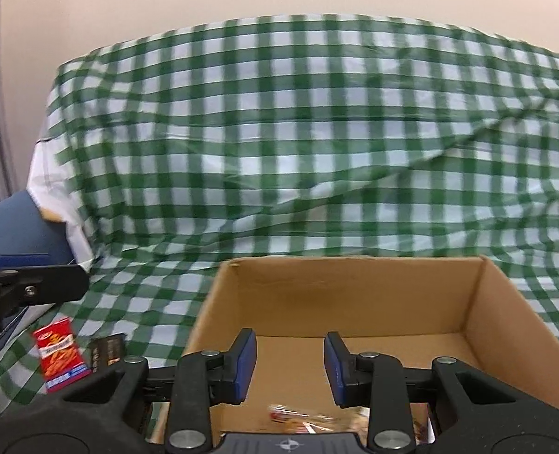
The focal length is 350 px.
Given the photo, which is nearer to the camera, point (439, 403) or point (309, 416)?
point (439, 403)

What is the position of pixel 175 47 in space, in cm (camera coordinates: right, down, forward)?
(-19.7, -34.3, 57.6)

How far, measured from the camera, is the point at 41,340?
388mm

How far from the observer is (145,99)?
0.578 metres

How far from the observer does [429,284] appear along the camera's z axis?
34.2cm

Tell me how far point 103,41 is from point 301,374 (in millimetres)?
838

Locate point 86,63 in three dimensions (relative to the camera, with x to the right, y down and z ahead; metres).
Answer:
(-0.388, -0.337, 0.569)

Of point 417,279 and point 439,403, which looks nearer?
point 439,403

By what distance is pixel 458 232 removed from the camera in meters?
0.545

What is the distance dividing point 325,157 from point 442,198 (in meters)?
0.219

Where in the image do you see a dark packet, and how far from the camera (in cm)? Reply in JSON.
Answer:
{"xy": [107, 350], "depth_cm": 37.5}

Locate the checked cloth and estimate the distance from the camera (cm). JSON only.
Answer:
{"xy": [340, 154], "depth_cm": 56.7}

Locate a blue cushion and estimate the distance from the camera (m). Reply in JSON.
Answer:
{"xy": [0, 233], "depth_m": 0.406}

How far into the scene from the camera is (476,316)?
334 mm

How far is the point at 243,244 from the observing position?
598 mm

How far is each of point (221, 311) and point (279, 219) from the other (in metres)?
0.290

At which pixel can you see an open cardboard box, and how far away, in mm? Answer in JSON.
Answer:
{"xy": [507, 317], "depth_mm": 274}

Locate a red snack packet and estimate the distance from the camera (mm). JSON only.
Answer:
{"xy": [58, 347], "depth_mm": 380}

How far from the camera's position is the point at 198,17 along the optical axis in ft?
2.142

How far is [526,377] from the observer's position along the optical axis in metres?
0.225

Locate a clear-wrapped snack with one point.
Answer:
(302,419)

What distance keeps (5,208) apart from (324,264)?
52.3 cm

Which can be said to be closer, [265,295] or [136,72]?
[265,295]
